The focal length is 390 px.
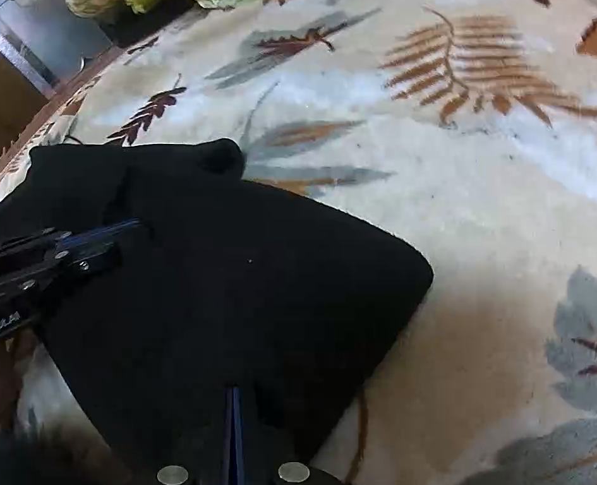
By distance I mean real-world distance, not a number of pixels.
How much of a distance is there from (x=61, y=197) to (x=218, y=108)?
0.458 feet

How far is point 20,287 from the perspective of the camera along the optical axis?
0.142 metres

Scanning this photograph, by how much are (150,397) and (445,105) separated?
0.204m

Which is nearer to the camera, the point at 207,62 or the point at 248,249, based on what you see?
the point at 248,249

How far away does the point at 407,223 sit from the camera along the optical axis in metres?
0.157

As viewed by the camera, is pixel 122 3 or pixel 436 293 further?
pixel 122 3

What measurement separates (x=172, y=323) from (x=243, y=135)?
0.137 meters

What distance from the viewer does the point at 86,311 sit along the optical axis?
167mm

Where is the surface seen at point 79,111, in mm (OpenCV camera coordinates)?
(-245, -163, 385)

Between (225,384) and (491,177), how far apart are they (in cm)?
13.8

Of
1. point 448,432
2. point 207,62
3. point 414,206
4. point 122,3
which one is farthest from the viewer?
point 122,3

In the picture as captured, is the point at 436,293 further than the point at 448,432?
Yes

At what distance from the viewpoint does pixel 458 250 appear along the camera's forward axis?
0.463 feet

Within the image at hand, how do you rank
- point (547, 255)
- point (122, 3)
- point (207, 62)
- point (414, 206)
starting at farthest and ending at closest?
point (122, 3) > point (207, 62) > point (414, 206) > point (547, 255)

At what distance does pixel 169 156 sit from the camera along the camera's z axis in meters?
0.225

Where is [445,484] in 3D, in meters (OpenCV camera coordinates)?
(0.046, 0.067, 0.092)

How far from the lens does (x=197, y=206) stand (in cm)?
18.0

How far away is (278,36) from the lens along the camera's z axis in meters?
0.357

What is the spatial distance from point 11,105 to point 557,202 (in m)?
1.257

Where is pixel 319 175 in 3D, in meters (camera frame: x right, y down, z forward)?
(0.011, -0.034, 0.196)

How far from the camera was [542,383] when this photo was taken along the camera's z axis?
0.326ft

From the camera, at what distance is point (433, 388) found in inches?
4.45

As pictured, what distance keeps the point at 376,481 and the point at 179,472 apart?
62 millimetres
